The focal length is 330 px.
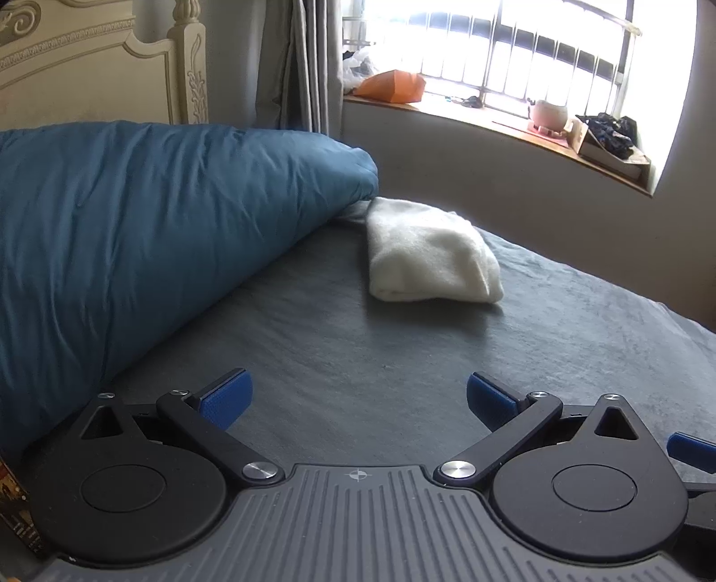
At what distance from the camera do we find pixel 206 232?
0.435 meters

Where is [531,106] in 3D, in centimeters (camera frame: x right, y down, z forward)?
(87.1, -97.6, 132.3)

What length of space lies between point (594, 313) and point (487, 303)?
0.266 meters

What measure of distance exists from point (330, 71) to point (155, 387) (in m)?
1.270

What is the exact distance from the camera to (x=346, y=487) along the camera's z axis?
62mm

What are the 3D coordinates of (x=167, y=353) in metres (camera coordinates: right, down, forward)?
(-0.293, 0.082, 0.442)

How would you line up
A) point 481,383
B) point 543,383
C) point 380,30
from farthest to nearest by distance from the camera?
point 380,30 → point 543,383 → point 481,383

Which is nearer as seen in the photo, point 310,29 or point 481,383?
point 481,383

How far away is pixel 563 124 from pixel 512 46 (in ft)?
1.849

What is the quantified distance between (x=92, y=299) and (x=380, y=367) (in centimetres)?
40.2

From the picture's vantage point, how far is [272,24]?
2.950ft

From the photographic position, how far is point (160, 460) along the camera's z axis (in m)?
0.061

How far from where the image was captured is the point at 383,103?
4.073 feet

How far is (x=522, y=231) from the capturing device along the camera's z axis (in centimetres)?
130.3

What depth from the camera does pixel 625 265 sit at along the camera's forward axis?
45.29 inches

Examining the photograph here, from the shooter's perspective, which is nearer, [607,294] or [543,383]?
[543,383]

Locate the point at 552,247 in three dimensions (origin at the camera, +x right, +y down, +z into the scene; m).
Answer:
(0.845, -0.226, 1.277)

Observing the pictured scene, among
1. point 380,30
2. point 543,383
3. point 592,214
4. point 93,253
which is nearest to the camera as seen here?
point 93,253

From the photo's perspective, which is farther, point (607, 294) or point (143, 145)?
point (607, 294)

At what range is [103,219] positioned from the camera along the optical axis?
34.8cm

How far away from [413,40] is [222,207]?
5.904 feet

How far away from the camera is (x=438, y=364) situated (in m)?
0.476

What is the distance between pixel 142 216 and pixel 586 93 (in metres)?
2.080
